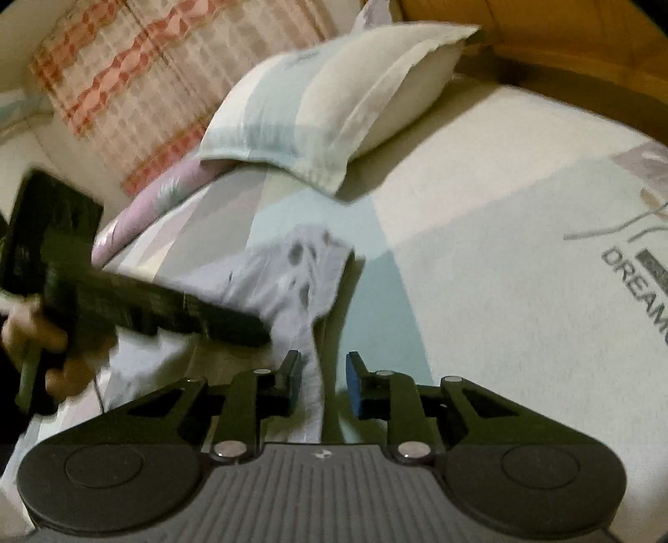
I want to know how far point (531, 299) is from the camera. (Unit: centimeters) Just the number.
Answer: 15.3
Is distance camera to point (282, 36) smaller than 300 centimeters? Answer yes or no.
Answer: yes
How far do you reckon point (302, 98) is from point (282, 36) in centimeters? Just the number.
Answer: 217.0
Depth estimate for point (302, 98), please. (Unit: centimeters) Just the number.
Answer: 37.3
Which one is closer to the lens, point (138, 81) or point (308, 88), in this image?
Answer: point (308, 88)
